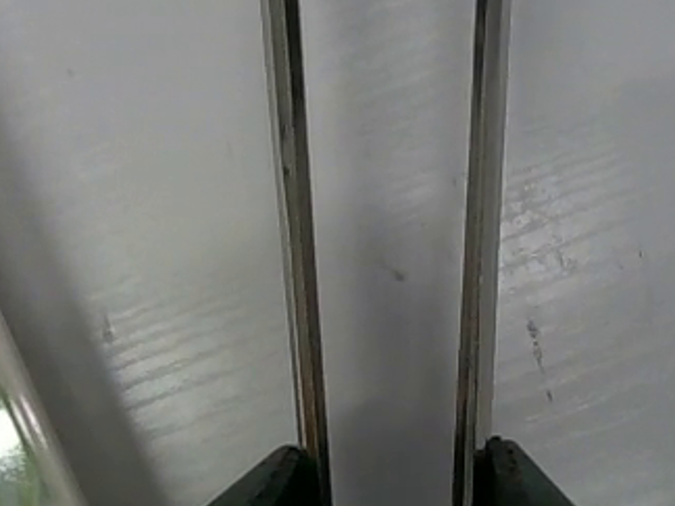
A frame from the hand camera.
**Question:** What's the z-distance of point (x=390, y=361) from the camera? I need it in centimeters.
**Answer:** 15.2 cm from the camera.

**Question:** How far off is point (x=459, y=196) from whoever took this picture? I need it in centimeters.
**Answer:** 15.5 cm or so.

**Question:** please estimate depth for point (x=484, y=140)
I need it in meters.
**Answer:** Depth: 0.157 m.

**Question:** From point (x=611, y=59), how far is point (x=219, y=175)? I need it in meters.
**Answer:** Around 0.077 m, point to point.

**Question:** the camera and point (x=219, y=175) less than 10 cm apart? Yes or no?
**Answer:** No

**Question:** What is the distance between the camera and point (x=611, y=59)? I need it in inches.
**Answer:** It's roughly 6.2 in from the lens.

